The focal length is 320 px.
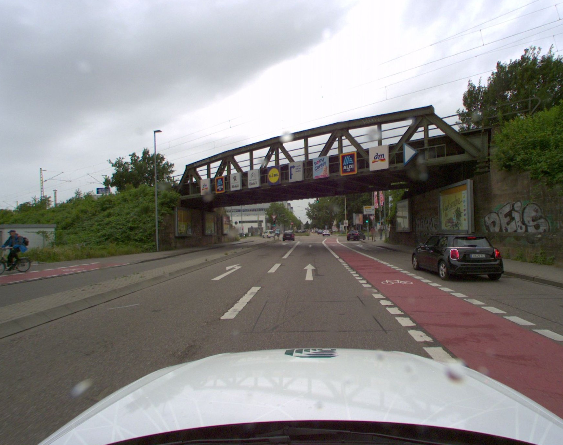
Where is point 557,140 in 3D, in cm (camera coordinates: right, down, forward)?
(1108, -327, 1187)

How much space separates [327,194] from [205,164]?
1239cm

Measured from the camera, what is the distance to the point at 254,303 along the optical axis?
672 cm

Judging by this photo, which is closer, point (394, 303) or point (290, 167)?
point (394, 303)

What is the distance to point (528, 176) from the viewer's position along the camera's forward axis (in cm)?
1175

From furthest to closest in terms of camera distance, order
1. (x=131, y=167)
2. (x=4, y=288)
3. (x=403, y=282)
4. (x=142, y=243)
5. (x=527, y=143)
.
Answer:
(x=131, y=167) > (x=142, y=243) > (x=527, y=143) > (x=4, y=288) > (x=403, y=282)

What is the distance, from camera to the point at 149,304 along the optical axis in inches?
268

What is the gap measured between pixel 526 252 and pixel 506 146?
15.9ft

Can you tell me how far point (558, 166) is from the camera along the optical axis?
1062cm

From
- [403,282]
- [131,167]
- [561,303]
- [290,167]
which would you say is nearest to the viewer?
[561,303]

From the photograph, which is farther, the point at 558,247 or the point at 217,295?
the point at 558,247

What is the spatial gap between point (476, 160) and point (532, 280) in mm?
9544

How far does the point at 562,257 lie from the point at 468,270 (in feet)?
16.0

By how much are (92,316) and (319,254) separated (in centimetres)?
1574

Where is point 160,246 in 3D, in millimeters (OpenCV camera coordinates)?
(-10345, 2042, 28128)

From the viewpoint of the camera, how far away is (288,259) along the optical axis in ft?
55.5

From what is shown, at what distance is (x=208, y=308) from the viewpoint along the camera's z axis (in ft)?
21.0

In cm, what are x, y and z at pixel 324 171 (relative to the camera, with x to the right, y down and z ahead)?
(308, -354, 2206)

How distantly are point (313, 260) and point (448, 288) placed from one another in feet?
29.3

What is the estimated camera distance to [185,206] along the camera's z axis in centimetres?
3778

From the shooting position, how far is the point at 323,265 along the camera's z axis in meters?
14.0

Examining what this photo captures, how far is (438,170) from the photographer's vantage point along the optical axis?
19751 mm

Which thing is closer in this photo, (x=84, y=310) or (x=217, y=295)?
(x=84, y=310)
